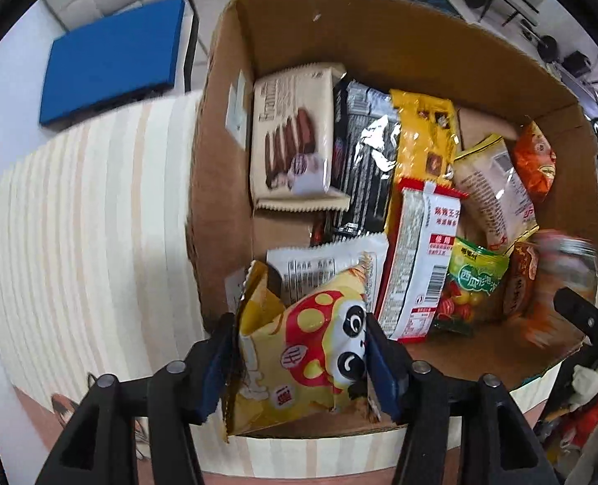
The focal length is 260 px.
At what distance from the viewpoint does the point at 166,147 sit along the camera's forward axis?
23.7 centimetres

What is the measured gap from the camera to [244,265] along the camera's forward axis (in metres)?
0.192

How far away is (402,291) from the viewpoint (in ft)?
0.647

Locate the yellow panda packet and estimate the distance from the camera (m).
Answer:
(307, 354), 0.091 m

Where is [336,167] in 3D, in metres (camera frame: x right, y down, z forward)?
(0.028, -0.057, 0.188)

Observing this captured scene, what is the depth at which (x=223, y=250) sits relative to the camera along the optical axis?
0.485 feet

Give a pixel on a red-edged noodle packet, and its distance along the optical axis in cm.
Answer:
(419, 259), 19.2 cm

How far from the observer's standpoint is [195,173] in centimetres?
10.9

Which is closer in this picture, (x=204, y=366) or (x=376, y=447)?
(x=204, y=366)

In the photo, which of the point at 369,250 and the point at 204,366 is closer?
the point at 204,366

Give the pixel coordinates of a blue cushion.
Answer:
(113, 52)

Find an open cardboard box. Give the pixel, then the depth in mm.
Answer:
(378, 44), 151 mm

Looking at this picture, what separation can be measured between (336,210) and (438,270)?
10.4cm

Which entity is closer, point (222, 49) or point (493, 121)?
point (222, 49)

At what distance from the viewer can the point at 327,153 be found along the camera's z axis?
0.176 metres

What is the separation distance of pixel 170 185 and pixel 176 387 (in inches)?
8.96

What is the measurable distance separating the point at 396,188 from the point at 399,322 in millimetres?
114

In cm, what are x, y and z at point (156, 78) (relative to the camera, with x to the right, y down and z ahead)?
(-35.3, -40.9, 46.1)

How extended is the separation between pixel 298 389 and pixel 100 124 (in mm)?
365

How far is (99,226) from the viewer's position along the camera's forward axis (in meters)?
0.239

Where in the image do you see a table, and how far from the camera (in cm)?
(79,226), 23.9 cm

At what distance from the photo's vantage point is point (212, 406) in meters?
0.069
